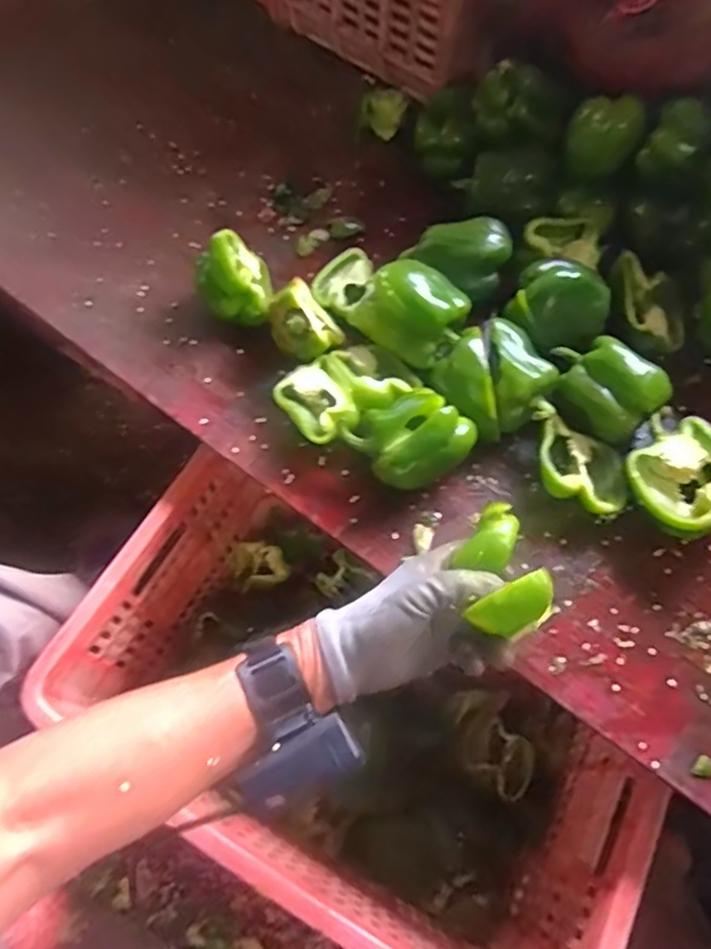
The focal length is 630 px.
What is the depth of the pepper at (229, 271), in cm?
60.5
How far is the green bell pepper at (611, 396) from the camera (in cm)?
57.1
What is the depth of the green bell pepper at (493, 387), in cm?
55.9
